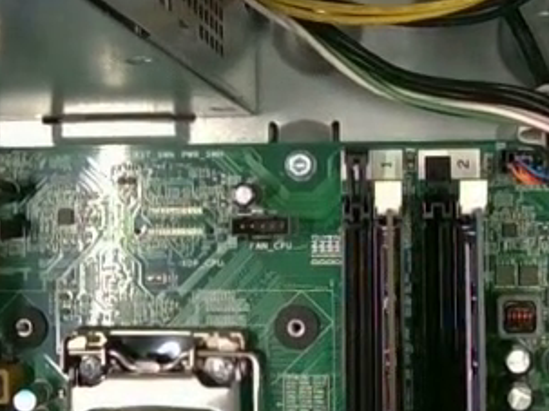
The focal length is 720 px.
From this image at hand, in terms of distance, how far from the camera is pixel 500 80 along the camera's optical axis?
19.1cm

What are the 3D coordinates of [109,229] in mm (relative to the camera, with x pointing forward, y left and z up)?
(201, 44, -6)

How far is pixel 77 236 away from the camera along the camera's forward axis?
203 millimetres

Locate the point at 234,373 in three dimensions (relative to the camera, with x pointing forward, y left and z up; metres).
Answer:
(0.193, 0.010, -0.044)

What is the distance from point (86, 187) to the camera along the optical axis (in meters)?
0.203

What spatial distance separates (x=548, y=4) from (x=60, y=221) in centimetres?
14.7

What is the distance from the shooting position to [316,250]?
19.2cm

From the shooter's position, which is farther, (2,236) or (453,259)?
(2,236)

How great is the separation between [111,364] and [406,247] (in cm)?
8.5

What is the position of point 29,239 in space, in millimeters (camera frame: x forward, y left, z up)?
(205, 67, -9)

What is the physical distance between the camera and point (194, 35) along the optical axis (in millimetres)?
143

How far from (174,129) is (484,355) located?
0.336 ft

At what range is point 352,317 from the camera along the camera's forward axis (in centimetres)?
17.2

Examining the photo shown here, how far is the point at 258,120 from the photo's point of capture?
0.668 ft

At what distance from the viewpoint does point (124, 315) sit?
0.656ft

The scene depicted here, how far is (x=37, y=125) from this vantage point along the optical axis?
210mm

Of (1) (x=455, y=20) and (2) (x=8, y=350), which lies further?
(2) (x=8, y=350)

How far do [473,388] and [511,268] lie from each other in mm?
33

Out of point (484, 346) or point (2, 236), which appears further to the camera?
point (2, 236)

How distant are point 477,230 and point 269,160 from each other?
59 millimetres

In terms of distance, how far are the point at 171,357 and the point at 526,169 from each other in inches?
4.18
